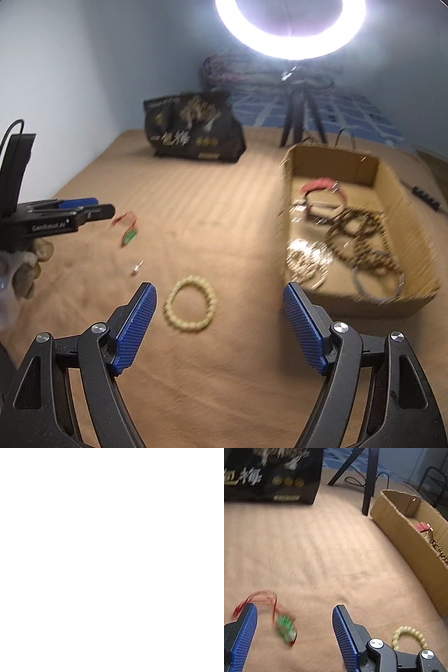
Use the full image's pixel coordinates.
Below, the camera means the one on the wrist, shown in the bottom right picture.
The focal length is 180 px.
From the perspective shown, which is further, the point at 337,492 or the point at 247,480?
the point at 337,492

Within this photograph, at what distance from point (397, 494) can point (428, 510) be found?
103 millimetres

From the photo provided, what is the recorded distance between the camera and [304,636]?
0.17m

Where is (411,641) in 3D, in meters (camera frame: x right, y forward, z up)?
(0.104, 0.208, -0.102)

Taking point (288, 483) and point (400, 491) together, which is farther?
point (400, 491)

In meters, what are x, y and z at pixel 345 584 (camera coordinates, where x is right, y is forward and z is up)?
(0.013, 0.235, -0.031)

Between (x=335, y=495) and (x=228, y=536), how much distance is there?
0.26 metres

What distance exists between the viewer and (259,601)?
181 millimetres

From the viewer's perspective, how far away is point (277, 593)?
19.5 centimetres

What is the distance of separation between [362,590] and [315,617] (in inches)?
3.06

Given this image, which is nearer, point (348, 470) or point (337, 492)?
point (337, 492)

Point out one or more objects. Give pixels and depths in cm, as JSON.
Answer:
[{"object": "black bag", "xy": [257, 464], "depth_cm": 25.8}]

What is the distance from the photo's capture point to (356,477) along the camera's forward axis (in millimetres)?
537

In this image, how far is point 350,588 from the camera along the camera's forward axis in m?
0.23

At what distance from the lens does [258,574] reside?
0.20 metres

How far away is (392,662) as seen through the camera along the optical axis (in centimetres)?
6.8

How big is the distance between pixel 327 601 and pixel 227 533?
0.562ft

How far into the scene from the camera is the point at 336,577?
0.24m
